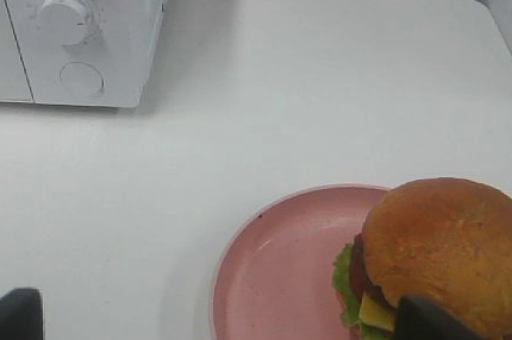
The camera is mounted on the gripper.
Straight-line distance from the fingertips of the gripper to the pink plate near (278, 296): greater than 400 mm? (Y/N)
N
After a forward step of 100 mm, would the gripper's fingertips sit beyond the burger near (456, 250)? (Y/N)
N
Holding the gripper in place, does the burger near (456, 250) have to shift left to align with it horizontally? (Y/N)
Y
